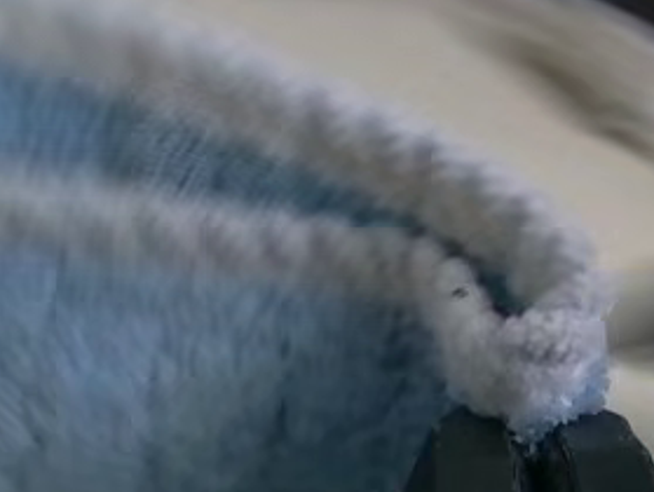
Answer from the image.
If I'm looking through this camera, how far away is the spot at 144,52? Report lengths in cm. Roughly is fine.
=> 10
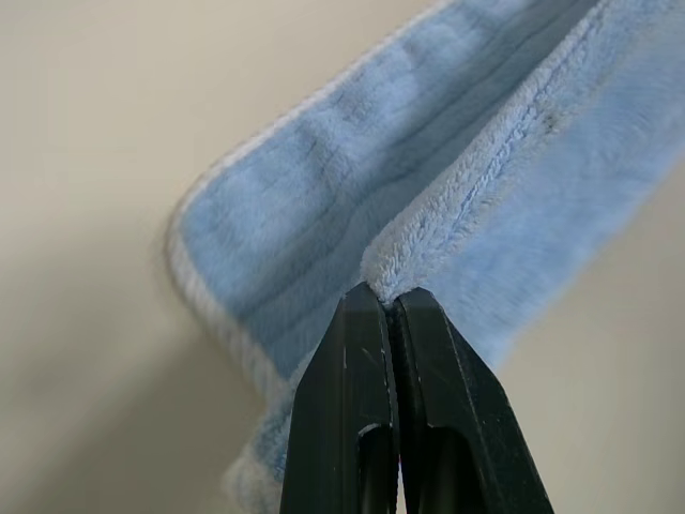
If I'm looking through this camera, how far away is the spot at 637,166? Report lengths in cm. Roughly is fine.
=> 15
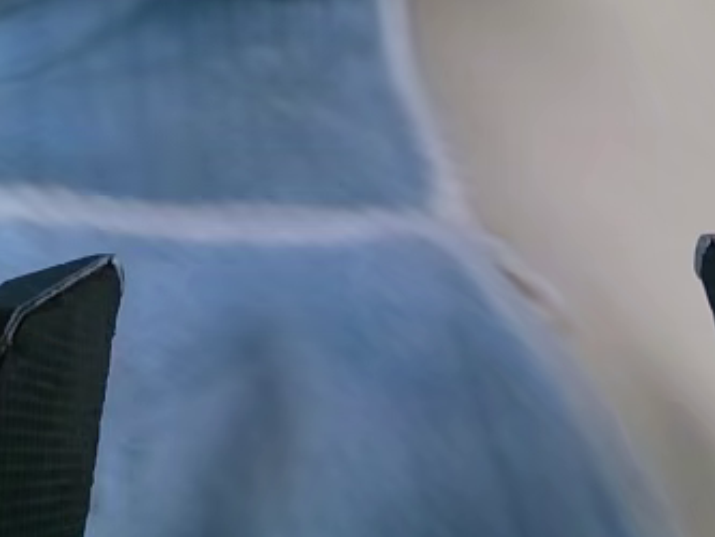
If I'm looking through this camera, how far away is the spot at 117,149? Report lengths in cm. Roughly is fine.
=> 18
